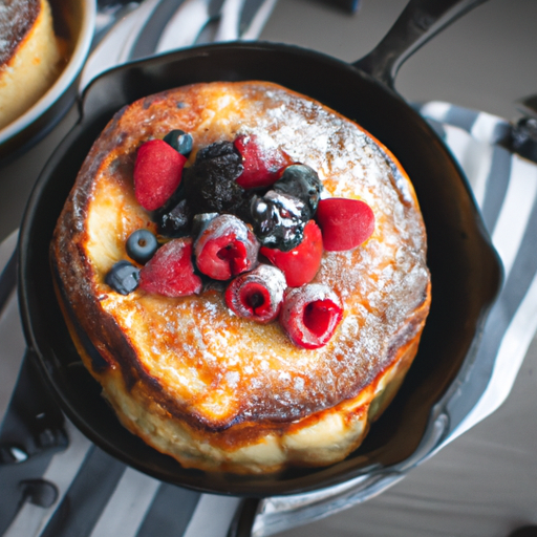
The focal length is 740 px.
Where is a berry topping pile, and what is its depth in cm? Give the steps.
Location: (239, 232)
Edge pixels: (134, 190), (340, 299)
Span in pixels = sqrt((340 - 134)^2 + (299 - 190)^2) = 233 px
Actual span: about 8.0 cm
Depth = focal length * actual span / span in pixels = 740 * 8.0 / 233 = 25.4 cm
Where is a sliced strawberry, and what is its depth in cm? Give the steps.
Location: (156, 173)
Edge pixels: (149, 210), (163, 141)
Span in pixels = sqrt((163 - 149)^2 + (210 - 141)^2) = 70 px
Actual span: about 2.5 cm
Depth = focal length * actual span / span in pixels = 740 * 2.5 / 70 = 26.4 cm
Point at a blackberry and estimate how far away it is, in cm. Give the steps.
Location: (215, 180)
Edge pixels: (213, 212), (218, 142)
Span in pixels = sqrt((218 - 213)^2 + (212 - 142)^2) = 70 px
Actual span: about 2.4 cm
Depth = focal length * actual span / span in pixels = 740 * 2.4 / 70 = 25.4 cm
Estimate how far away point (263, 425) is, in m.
0.27
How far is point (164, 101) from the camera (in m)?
0.29
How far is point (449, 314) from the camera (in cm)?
30.0
